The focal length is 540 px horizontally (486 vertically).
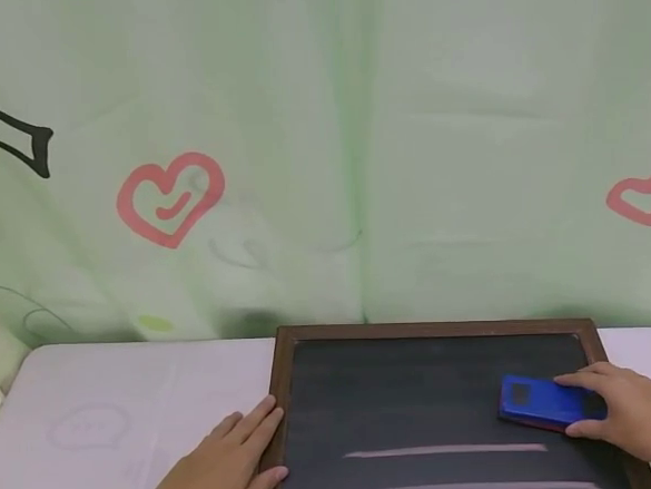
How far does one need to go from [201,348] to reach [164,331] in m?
0.062

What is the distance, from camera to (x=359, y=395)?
1.980 ft

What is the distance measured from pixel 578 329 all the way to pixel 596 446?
16.4cm

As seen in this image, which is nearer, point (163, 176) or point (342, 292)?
point (163, 176)

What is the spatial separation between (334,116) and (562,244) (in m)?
0.308

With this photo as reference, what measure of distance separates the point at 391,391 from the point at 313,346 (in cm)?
11.4

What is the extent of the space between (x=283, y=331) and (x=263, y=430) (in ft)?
0.520

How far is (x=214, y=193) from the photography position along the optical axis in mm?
602

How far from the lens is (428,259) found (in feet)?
2.032

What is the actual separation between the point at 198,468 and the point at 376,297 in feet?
0.965

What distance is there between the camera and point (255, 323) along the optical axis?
2.503 feet

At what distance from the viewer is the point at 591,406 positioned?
21.14 inches

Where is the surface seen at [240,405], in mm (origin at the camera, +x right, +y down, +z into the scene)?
(-101, 211, 633)

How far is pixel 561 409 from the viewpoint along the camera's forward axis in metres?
0.544

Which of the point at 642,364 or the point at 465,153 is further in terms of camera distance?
the point at 642,364

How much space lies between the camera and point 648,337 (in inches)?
26.66

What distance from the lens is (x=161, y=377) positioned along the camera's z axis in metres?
0.661

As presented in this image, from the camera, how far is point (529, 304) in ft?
2.203

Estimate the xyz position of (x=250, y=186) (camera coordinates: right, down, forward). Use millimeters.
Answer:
(-78, -66, 578)

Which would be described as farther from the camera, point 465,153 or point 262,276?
point 262,276

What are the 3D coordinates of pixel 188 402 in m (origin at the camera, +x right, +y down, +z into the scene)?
(-0.162, 0.208, 0.638)
